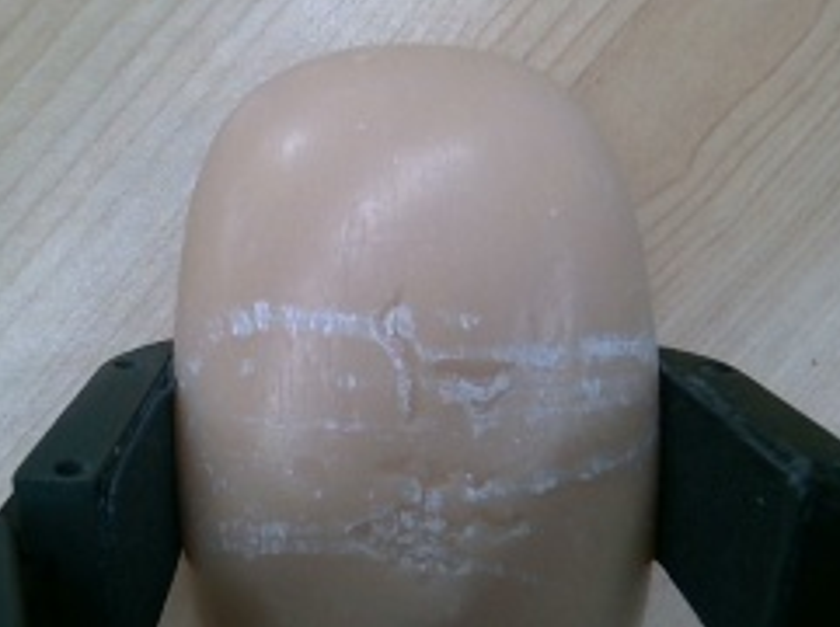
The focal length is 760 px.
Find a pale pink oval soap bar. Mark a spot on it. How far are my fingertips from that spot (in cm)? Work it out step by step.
Where the fingertips would meet: at (402, 400), depth: about 11.2 cm
Pale pink oval soap bar: at (420, 353), depth: about 7.3 cm
Forward = object depth - fingertip depth = 7.3 - 11.2 = -3.9 cm
Right of the fingertips: about -0.2 cm
Down from the fingertips: about -0.5 cm
Total distance = sqrt(forward^2 + right^2 + down^2) = sqrt((-3.9)^2 + (-0.2)^2 + (-0.5)^2) = 3.9 cm
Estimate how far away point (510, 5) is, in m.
0.118
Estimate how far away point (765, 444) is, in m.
0.071
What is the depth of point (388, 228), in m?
0.075
